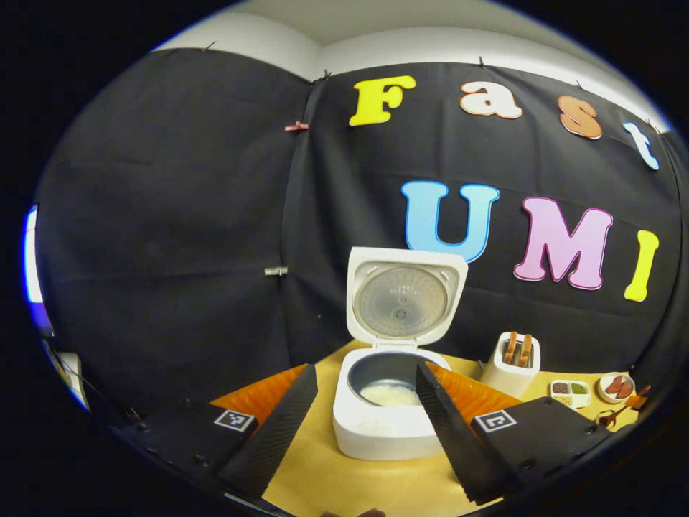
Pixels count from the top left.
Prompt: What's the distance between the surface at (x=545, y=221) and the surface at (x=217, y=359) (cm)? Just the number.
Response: 128

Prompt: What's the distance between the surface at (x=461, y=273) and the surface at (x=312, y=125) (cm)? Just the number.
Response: 96

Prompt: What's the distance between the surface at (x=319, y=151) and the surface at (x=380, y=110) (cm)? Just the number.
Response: 32

